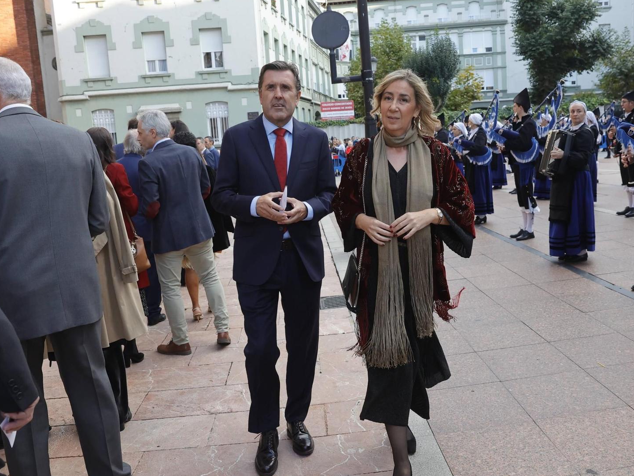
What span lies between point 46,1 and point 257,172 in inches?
1232

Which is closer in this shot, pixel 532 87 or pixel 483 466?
pixel 483 466

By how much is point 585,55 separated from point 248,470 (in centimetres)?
4568

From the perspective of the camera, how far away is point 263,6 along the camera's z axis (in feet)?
98.5

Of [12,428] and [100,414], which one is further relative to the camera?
[100,414]

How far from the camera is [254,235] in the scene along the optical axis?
3333 millimetres

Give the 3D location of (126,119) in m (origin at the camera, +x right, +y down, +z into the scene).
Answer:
(-8.62, -5.36, 29.40)

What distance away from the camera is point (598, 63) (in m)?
51.0

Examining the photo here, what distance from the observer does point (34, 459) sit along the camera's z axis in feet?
9.27

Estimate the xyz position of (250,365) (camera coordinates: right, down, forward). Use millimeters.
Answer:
(-344, 663, 3381)

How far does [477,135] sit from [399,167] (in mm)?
9635

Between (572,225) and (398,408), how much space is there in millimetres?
5528

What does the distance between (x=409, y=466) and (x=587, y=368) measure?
1929mm

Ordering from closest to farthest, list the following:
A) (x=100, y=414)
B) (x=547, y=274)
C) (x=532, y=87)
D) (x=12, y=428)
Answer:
(x=12, y=428) → (x=100, y=414) → (x=547, y=274) → (x=532, y=87)

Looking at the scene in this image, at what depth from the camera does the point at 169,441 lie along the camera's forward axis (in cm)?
377

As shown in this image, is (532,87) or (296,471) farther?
(532,87)

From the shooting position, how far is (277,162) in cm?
342

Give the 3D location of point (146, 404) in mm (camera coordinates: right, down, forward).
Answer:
(-1145, 1121, 4401)

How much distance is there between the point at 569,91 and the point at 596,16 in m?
17.2

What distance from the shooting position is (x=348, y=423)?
381cm

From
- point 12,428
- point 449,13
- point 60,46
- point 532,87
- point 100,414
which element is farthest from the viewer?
point 449,13

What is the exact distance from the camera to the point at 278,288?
3.36 metres

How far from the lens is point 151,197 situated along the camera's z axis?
534 cm
